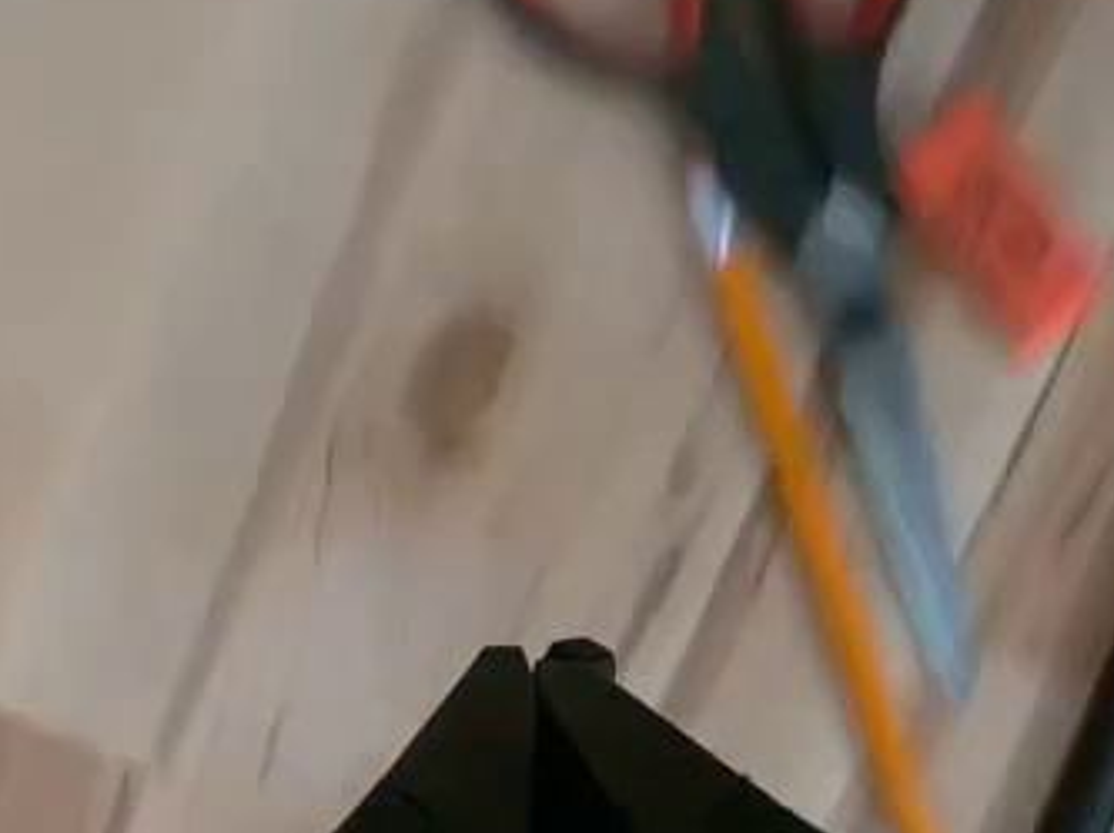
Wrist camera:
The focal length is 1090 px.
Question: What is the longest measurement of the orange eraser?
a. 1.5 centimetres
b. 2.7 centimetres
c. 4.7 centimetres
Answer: c.

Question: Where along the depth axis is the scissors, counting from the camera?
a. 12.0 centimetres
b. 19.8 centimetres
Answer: b.

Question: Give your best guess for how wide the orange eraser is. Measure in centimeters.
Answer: 2.3 centimetres

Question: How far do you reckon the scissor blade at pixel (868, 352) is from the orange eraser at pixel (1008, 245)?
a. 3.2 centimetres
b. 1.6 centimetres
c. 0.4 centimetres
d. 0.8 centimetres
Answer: a.

